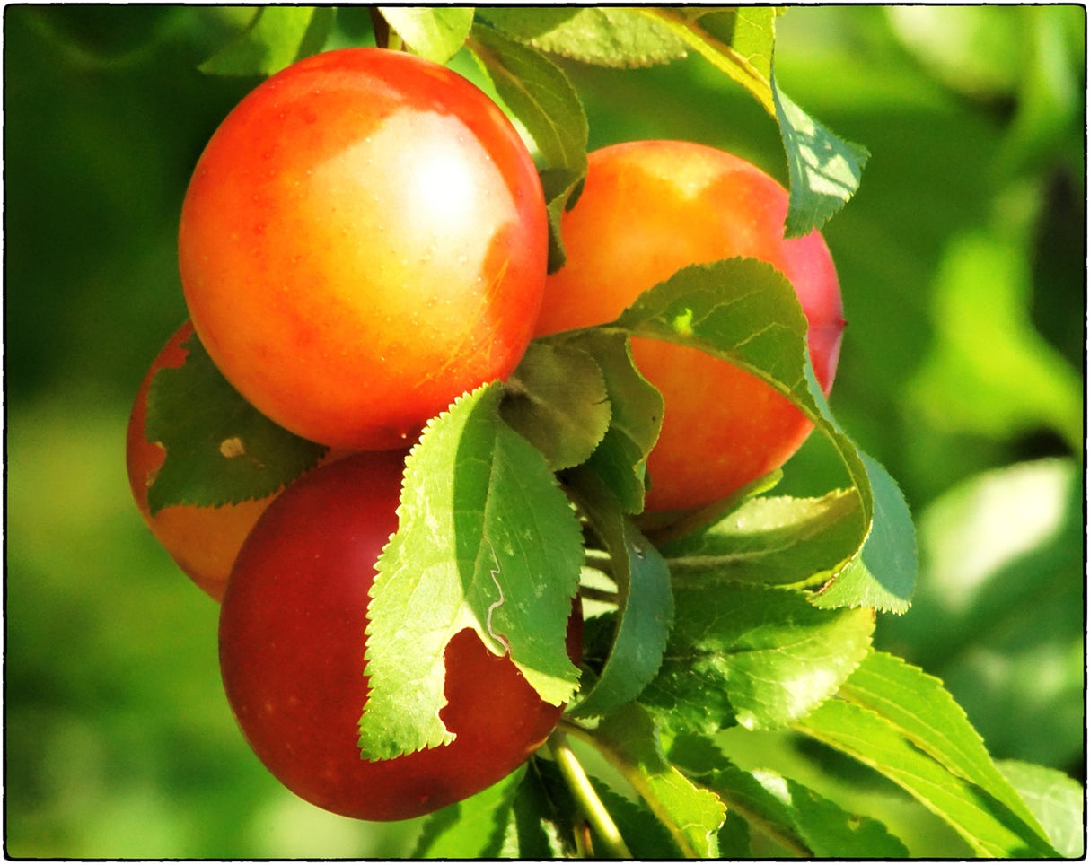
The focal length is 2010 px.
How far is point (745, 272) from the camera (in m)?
0.164
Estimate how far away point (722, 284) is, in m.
0.165
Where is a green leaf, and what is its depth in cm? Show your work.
Pixel: (468, 572)
Edges: (418, 748), (500, 386)
Size in the image = sqrt((500 - 418)^2 + (748 - 386)^2) = 371 px
Actual size ≈ 2.9 cm
Depth = focal length * actual size / size in the image = 2010 * 2.9 / 371 = 15.7 cm
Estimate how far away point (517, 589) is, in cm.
15.7
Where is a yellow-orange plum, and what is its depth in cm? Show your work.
Pixel: (663, 239)
Edges: (647, 141), (745, 481)
Size in the image = sqrt((745 - 647)^2 + (481 - 141)^2) = 354 px
Actual size ≈ 3.1 cm
Depth = focal length * actual size / size in the image = 2010 * 3.1 / 354 = 17.6 cm
